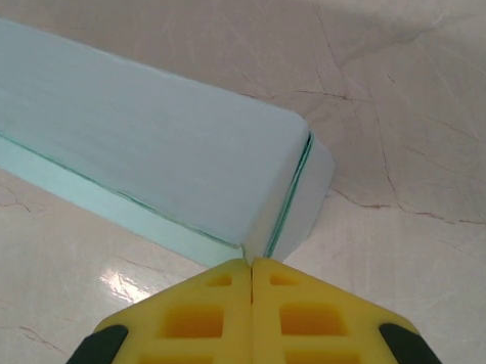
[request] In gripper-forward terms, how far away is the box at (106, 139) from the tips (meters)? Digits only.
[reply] 0.017
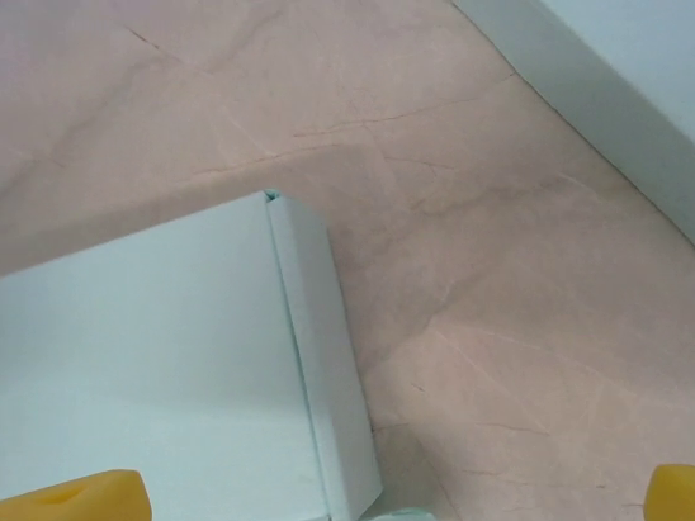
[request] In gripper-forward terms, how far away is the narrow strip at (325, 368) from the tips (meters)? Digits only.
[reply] 0.059
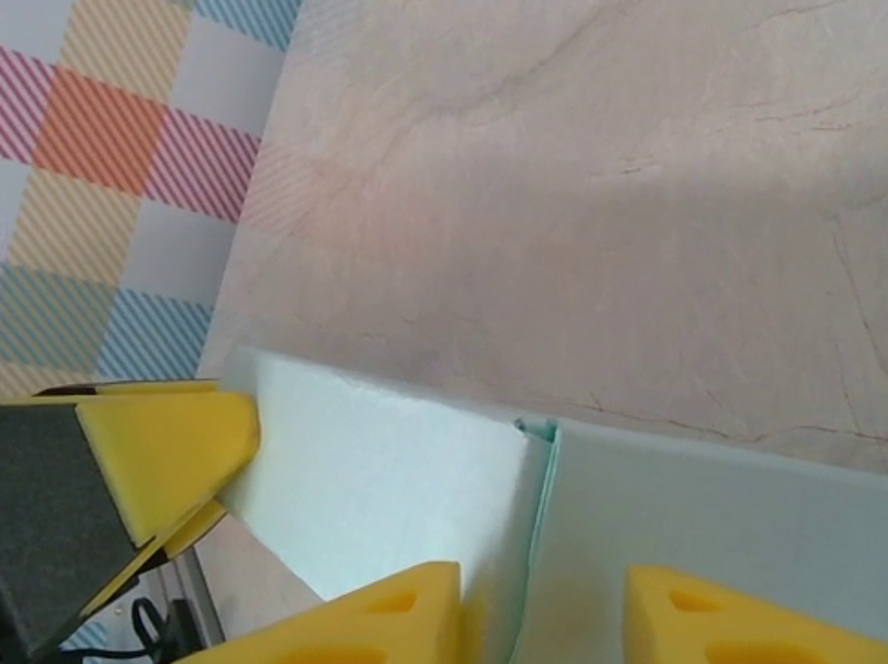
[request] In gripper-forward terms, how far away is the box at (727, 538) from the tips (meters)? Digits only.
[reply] 0.023
